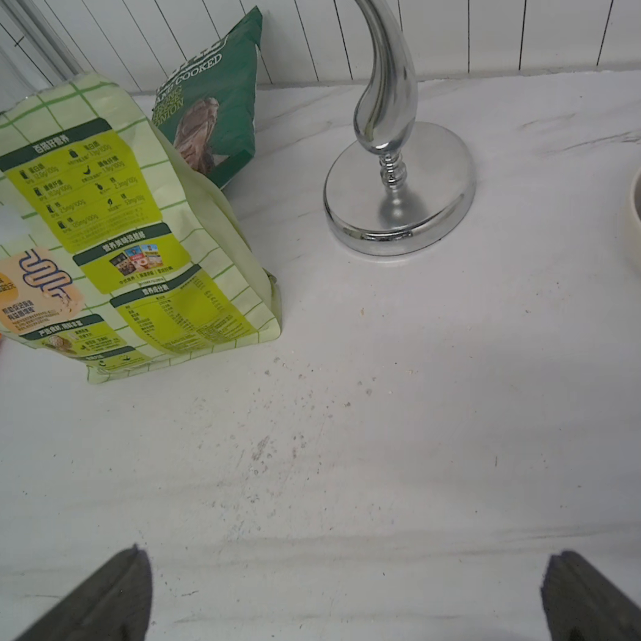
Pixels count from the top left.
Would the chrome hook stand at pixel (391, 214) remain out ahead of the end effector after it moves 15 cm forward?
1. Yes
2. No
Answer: 1
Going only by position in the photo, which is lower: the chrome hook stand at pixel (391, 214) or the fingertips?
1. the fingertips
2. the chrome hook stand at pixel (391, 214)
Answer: 1
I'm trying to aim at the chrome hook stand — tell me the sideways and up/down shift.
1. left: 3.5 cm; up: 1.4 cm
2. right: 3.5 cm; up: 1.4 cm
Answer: 2
